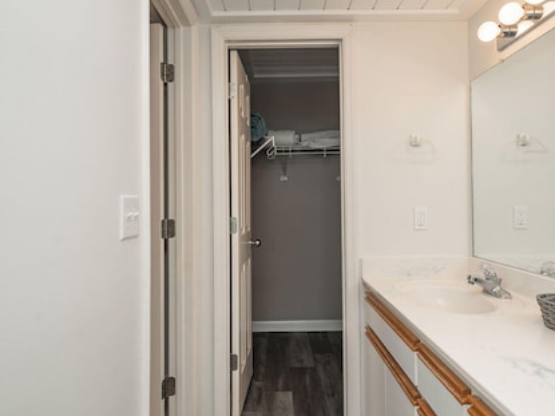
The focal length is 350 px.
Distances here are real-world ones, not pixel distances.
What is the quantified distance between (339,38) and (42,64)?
1542mm

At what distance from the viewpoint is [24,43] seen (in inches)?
26.3

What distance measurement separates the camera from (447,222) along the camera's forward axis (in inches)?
71.3

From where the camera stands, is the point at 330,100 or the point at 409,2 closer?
the point at 409,2

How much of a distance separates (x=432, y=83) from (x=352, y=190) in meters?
0.72

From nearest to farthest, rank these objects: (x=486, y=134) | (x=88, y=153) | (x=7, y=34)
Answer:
(x=7, y=34)
(x=88, y=153)
(x=486, y=134)

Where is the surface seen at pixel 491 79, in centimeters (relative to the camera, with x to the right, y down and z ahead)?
(107, -64, 167)

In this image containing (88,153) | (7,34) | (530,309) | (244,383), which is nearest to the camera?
(7,34)

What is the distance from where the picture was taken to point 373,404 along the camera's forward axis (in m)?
1.63

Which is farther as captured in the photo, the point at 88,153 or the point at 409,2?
the point at 409,2

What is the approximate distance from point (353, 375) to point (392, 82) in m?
1.58

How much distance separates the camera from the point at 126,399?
98cm

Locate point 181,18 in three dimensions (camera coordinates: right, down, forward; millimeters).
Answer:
(-441, -899, 1792)

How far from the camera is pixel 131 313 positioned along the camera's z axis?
3.36ft

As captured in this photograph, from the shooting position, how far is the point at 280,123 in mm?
3541

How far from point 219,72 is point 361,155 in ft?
2.82

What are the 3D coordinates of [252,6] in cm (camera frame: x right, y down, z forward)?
(-11, -100, 183)

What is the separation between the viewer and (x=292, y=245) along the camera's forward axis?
355cm

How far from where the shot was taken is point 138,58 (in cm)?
110

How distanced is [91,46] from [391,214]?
1.47 m

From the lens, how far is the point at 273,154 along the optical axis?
3.32 m

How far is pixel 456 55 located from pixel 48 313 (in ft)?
6.75

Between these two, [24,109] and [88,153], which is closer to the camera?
[24,109]
